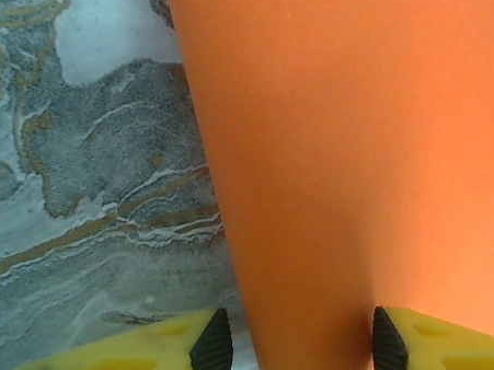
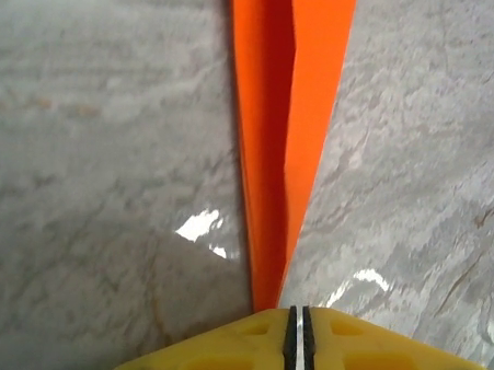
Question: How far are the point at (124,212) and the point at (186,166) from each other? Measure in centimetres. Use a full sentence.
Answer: The real-world distance between the point at (124,212) and the point at (186,166) is approximately 1.3 cm.

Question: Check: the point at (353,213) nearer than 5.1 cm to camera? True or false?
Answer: False.

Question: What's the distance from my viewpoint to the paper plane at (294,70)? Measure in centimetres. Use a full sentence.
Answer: The z-distance from the camera to the paper plane at (294,70) is 8.6 cm.

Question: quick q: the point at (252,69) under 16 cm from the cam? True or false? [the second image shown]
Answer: True.

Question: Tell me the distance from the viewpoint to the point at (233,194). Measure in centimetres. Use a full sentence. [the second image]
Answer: The point at (233,194) appears at a camera distance of 8.5 cm.

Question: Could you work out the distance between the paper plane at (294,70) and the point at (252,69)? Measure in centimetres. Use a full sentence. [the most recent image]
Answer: The straight-line distance between the paper plane at (294,70) and the point at (252,69) is 1.0 cm.

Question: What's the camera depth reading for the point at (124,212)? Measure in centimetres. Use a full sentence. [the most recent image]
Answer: The point at (124,212) sits 7.2 cm from the camera.

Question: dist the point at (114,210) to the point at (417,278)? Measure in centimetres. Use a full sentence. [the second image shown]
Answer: The estimated distance from the point at (417,278) to the point at (114,210) is 10.7 cm.

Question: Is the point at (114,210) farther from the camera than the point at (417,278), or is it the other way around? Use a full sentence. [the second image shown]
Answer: Between the point at (114,210) and the point at (417,278), the more distant from the lens is the point at (417,278).

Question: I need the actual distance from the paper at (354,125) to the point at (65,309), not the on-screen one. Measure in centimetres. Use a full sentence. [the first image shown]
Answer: A string stretched from the paper at (354,125) to the point at (65,309) would measure 6.7 cm.

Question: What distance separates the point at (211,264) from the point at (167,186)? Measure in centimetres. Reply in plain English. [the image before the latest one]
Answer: Straight-line distance, the point at (211,264) to the point at (167,186): 1.9 cm.

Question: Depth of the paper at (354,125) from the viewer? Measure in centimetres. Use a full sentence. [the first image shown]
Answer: Relative to the camera, the paper at (354,125) sits at a depth of 8.8 cm.

